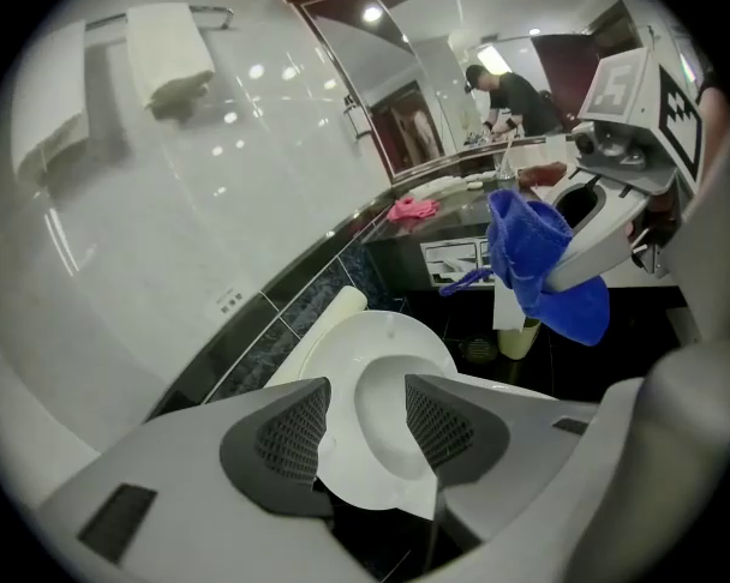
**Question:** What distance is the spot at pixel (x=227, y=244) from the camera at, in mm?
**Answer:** Somewhere near 278 millimetres.

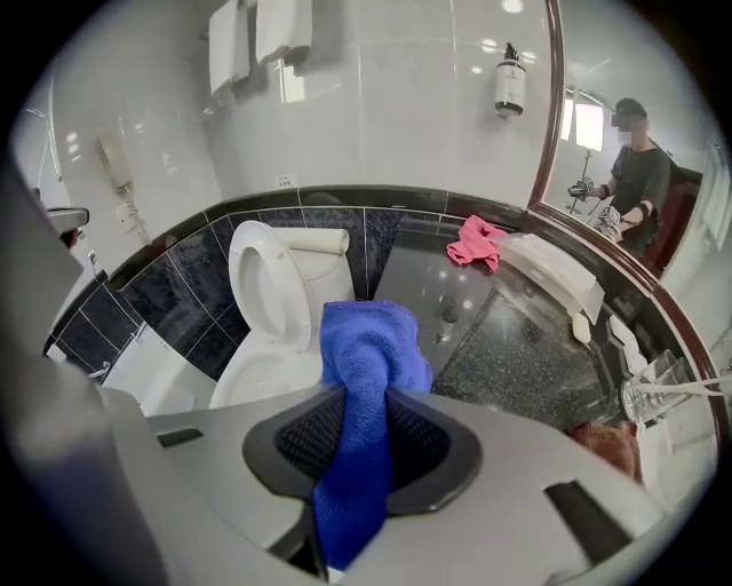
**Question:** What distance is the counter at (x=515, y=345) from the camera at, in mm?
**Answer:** Somewhere near 182 millimetres.

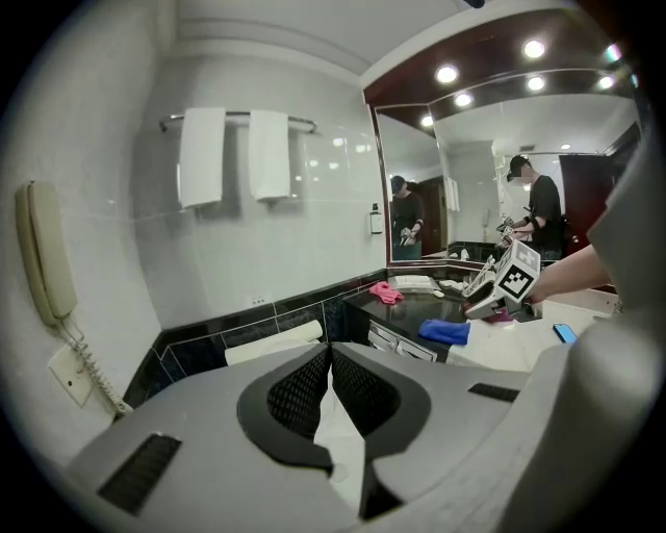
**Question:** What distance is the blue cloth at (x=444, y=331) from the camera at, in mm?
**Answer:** Somewhere near 416 millimetres.

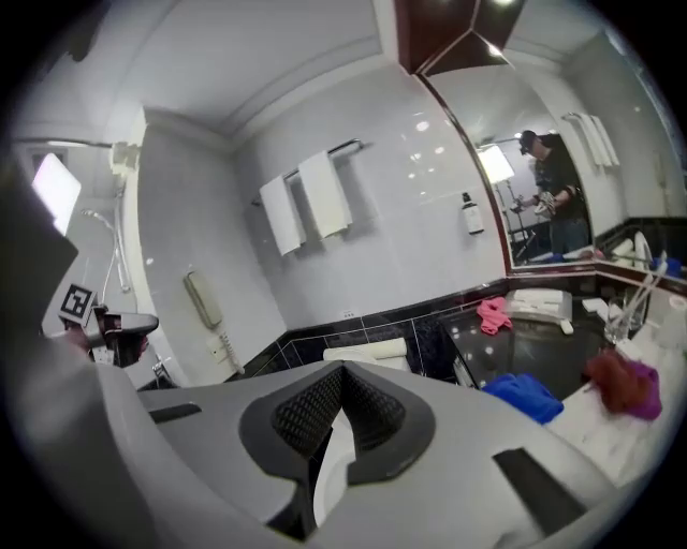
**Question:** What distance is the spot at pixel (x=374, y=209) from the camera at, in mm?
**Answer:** Somewhere near 643 millimetres.

